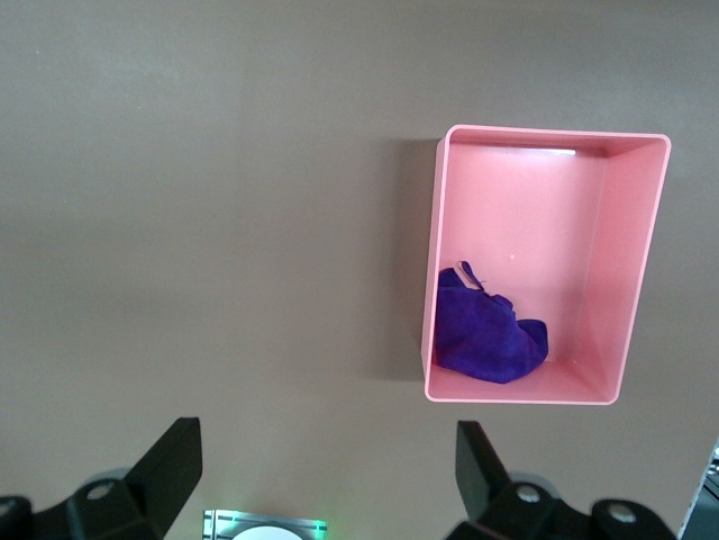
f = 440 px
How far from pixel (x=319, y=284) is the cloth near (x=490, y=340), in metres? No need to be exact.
0.24m
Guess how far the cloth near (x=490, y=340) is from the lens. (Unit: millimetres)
563mm
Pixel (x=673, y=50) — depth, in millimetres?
523mm
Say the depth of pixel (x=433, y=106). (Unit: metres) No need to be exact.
0.54m
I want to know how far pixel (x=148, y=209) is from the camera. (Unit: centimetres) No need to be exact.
56cm
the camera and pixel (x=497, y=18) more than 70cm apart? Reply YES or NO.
NO
